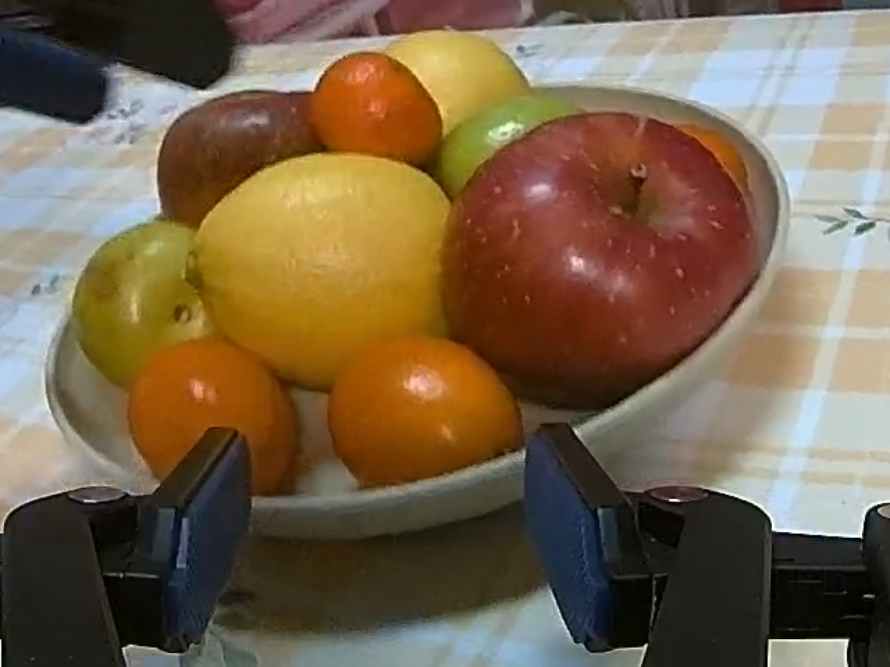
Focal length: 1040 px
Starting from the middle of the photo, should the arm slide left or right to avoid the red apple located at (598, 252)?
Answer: left
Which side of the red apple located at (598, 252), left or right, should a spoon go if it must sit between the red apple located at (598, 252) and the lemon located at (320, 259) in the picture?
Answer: left
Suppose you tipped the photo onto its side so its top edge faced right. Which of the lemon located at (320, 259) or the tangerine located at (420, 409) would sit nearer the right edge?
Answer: the lemon
